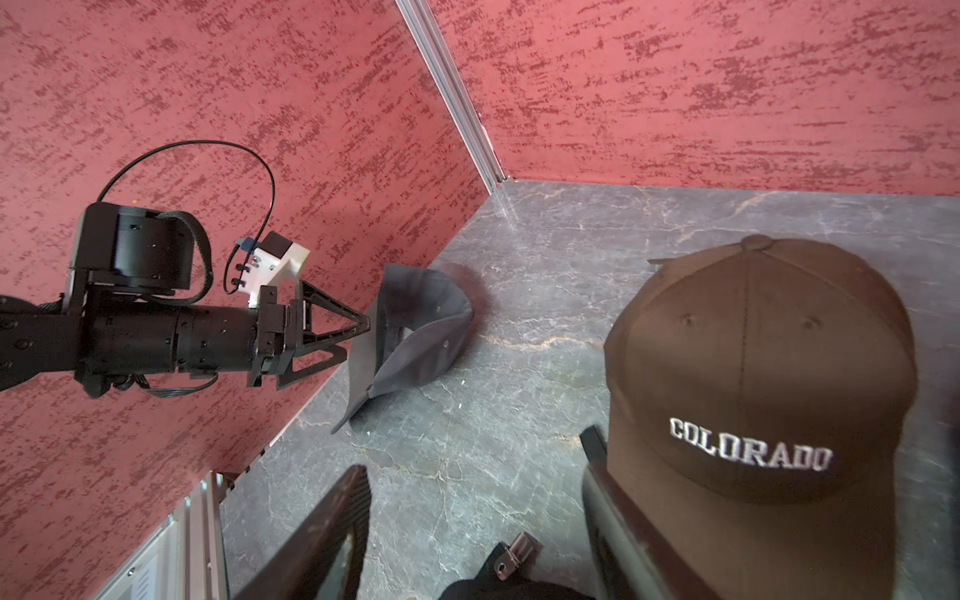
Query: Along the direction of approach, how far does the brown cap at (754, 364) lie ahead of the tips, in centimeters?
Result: approximately 9.0 centimeters
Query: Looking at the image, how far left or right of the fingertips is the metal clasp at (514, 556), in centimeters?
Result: right by 2.8 centimeters
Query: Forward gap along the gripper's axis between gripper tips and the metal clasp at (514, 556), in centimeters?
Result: approximately 9.8 centimeters
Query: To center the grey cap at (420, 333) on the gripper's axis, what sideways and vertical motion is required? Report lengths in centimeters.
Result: left by 6.9 centimeters, down by 12.5 centimeters
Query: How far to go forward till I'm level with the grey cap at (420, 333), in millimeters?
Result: approximately 269 millimeters
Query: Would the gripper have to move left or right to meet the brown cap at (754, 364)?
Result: right
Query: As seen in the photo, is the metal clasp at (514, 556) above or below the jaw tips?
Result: below
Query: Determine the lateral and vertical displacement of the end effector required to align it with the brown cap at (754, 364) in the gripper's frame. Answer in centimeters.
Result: right by 14.9 centimeters, down by 2.8 centimeters
